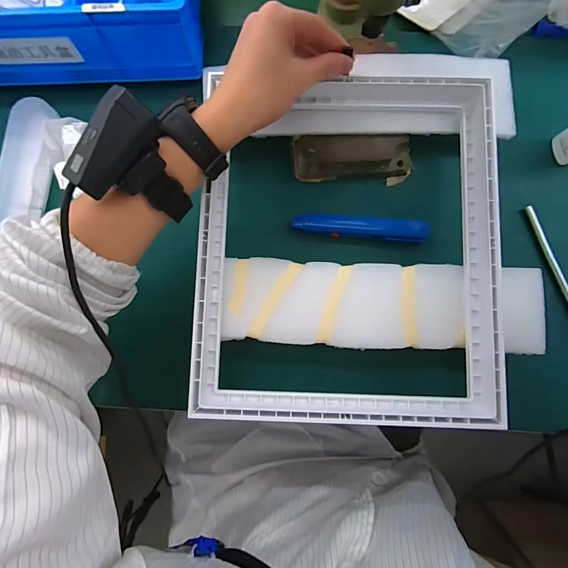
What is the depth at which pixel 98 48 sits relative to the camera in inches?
13.77

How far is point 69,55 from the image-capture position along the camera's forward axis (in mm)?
358

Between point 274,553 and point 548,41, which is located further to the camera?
point 548,41

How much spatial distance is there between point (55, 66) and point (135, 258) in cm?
26.3

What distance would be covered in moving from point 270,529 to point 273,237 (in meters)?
0.303

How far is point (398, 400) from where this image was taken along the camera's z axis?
314 millimetres

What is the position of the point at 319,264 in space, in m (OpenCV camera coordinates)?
(0.036, -0.020, 0.342)

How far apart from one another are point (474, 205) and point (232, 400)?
30.0 cm

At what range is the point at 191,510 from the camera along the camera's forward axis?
45.5 cm

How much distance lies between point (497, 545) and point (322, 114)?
3.465ft

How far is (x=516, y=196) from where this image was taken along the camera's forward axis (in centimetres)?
38.3

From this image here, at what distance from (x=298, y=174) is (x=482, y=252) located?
0.205 m

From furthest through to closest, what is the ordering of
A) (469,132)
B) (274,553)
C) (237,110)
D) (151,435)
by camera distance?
(151,435)
(469,132)
(274,553)
(237,110)

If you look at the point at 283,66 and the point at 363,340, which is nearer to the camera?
the point at 283,66

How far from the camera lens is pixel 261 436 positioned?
19.57 inches

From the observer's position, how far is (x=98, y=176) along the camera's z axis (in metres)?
0.220

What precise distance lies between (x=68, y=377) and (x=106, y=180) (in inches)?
5.54

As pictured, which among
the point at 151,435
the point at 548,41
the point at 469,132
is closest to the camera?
the point at 469,132

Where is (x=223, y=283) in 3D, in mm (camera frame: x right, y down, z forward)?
(-60, 0, 337)

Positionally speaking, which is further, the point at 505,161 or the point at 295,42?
the point at 505,161

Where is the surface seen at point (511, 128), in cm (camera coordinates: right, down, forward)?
(23.9, -16.4, 35.9)

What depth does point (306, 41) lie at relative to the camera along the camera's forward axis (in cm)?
28.1

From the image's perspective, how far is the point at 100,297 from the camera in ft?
0.866
